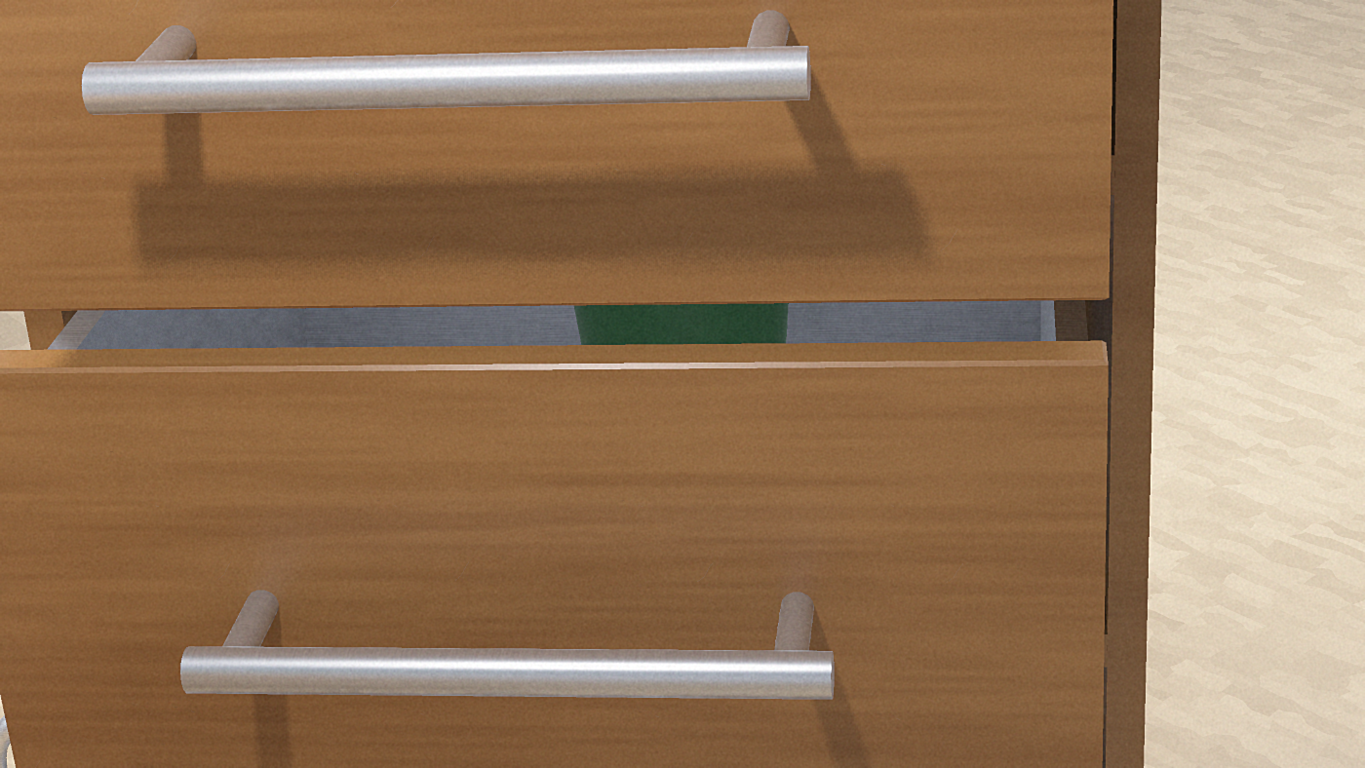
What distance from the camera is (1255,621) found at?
1253 mm

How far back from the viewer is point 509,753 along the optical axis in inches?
24.49

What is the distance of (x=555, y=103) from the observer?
0.511 m

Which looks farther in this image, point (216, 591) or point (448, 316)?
point (448, 316)

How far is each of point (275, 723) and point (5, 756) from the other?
527 mm

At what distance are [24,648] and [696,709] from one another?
6.64 inches

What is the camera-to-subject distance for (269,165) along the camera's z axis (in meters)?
0.561

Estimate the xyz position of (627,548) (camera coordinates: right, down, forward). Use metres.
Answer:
(-0.013, 0.039, 0.592)

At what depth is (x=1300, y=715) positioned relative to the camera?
3.859ft

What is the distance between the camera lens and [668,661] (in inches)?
22.30

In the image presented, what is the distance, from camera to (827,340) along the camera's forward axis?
855mm

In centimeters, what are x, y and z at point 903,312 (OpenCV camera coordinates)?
(7.5, -2.4, 84.7)

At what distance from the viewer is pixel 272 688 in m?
0.578

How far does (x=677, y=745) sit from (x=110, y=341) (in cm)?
19.7

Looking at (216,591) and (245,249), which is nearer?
(245,249)

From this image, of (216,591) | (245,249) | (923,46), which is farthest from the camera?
(216,591)

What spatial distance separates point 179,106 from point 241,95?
14 mm

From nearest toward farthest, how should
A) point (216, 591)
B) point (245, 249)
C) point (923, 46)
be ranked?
point (923, 46)
point (245, 249)
point (216, 591)

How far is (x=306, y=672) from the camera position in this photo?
576mm

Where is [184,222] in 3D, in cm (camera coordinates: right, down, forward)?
(-11.3, -3.7, 56.9)

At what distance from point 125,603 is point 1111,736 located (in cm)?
28.0

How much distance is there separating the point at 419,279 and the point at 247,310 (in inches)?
9.90
